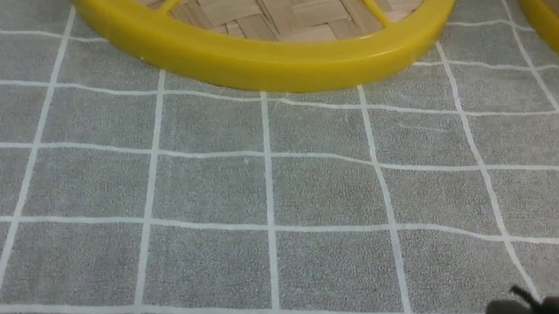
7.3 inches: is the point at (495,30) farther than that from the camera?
Yes
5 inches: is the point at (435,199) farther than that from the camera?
Yes
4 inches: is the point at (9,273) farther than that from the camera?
Yes
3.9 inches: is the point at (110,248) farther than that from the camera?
Yes
